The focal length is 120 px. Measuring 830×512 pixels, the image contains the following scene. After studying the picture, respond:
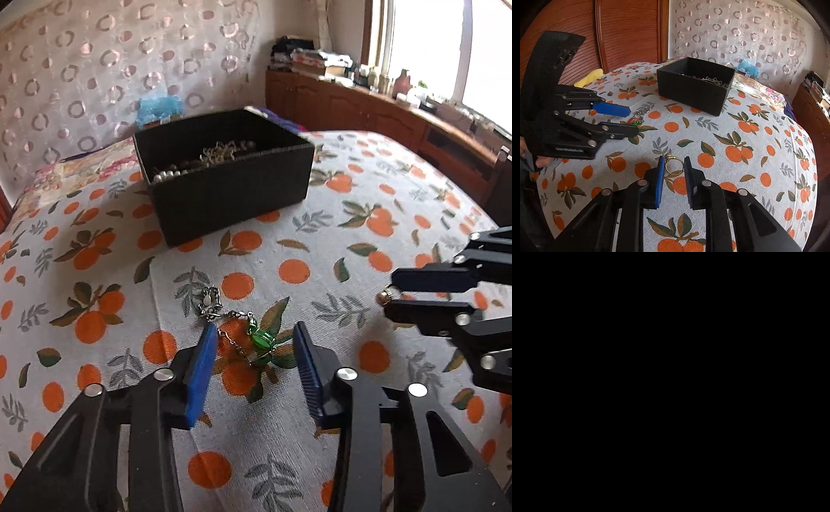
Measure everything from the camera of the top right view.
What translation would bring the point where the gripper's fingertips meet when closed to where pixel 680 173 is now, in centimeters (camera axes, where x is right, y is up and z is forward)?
(0.6, -1.2, 0.1)

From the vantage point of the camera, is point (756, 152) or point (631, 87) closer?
point (756, 152)

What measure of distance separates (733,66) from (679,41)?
1.062 metres

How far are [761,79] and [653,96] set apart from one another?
6.593ft

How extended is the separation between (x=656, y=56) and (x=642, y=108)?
1.246 m

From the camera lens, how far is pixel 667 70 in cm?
21.6

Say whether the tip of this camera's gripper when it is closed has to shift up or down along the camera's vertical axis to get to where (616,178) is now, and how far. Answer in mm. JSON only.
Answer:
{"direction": "down", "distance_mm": 20}

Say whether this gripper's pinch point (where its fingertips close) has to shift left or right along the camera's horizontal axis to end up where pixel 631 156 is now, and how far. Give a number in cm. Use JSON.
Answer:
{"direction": "left", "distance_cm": 5.5}

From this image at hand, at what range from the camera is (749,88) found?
36.46 inches

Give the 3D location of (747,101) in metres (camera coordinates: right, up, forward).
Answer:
(0.169, 0.068, 0.234)

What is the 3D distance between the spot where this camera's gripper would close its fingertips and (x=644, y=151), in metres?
0.045

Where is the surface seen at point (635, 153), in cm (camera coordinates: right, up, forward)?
(-5.0, -2.9, 14.7)

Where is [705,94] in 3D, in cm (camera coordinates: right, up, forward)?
(4.8, 5.7, 17.7)

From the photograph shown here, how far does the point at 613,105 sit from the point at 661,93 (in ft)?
0.339

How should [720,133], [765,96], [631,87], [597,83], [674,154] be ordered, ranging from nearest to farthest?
[674,154]
[720,133]
[631,87]
[597,83]
[765,96]

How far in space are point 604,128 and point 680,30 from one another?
231.5 cm

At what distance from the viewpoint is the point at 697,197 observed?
0.225ft

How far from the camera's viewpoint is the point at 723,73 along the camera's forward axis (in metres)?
0.237

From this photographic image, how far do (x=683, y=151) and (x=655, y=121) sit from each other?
6.7 cm

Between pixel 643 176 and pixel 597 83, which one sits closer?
pixel 643 176

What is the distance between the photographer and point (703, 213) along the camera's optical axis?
9.9 cm

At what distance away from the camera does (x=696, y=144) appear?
0.158 meters

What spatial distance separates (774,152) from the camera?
0.144m

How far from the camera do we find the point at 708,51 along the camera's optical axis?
163.8cm

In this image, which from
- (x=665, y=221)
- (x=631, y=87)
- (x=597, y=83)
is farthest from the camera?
(x=597, y=83)

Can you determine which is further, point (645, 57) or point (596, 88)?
point (645, 57)

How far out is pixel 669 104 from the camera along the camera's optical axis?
0.704 feet
